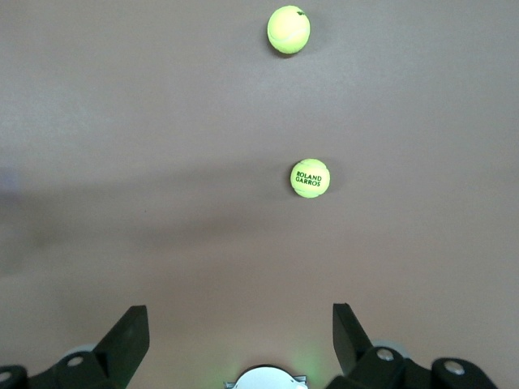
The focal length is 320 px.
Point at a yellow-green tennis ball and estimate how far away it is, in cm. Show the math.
Pixel: (289, 23)
Edge pixels: (268, 29), (310, 29)
Apparent size = 310 - 268 = 42 px
Real size: about 6.6 cm
Depth = focal length * real size / apparent size = 320 * 6.6 / 42 = 50.3 cm
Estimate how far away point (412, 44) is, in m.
0.525
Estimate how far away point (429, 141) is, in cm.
56.6
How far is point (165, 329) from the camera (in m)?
0.676
